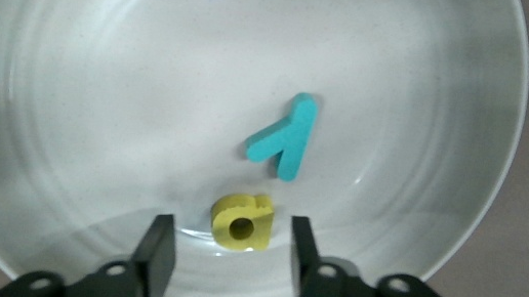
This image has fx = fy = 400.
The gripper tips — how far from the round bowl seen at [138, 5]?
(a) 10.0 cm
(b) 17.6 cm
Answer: (a)
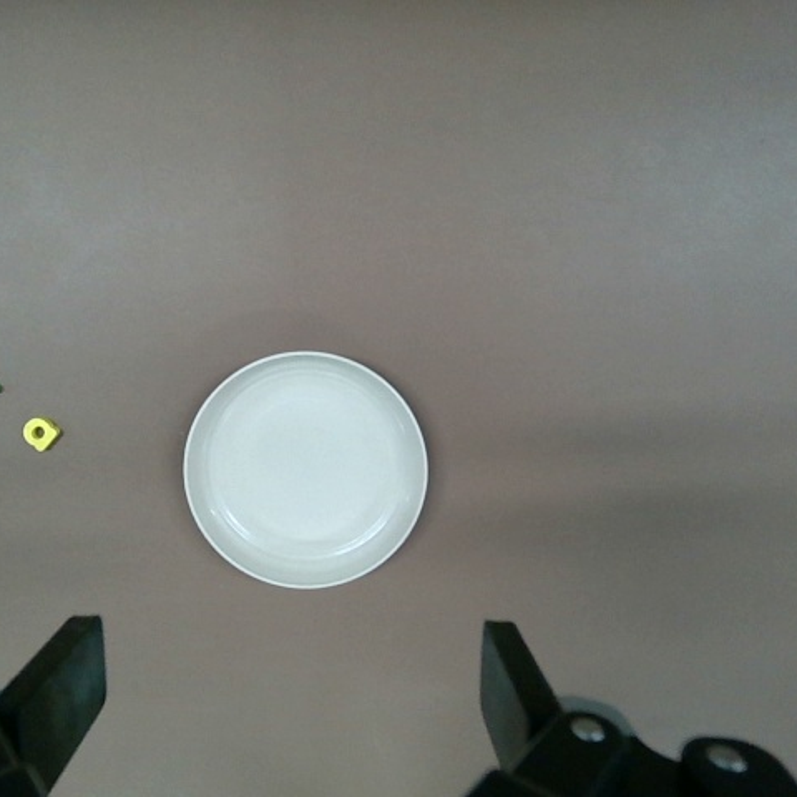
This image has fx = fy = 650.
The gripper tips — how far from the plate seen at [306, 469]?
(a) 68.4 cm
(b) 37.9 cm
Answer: (b)
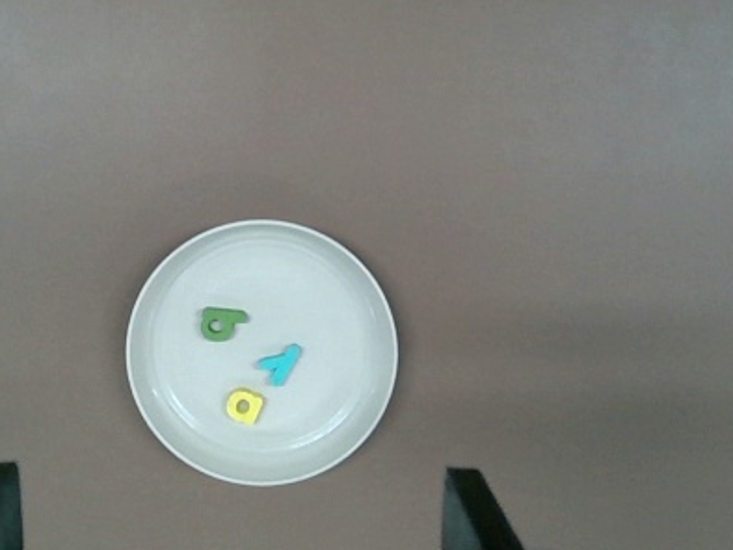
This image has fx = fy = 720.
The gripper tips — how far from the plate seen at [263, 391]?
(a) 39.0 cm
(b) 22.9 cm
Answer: (a)
